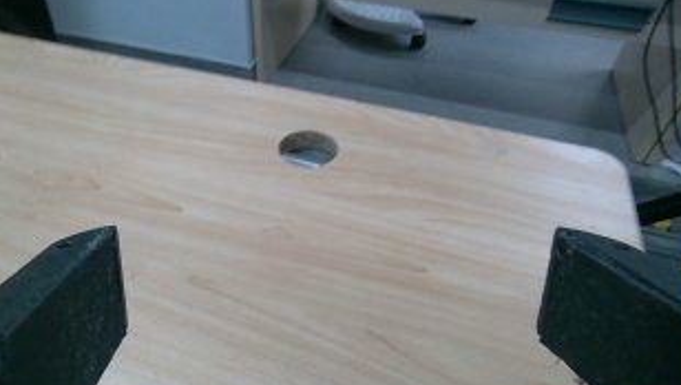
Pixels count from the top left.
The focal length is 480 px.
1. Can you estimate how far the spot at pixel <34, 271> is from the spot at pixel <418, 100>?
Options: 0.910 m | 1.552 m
1.552 m
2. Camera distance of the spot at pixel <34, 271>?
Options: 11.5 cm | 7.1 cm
7.1 cm
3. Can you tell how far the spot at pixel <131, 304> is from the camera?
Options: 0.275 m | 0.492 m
0.275 m
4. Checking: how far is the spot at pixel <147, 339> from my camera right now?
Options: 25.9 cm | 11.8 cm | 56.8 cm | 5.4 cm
25.9 cm
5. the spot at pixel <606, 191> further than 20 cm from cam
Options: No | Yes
Yes
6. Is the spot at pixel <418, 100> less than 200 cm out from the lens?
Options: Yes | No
Yes
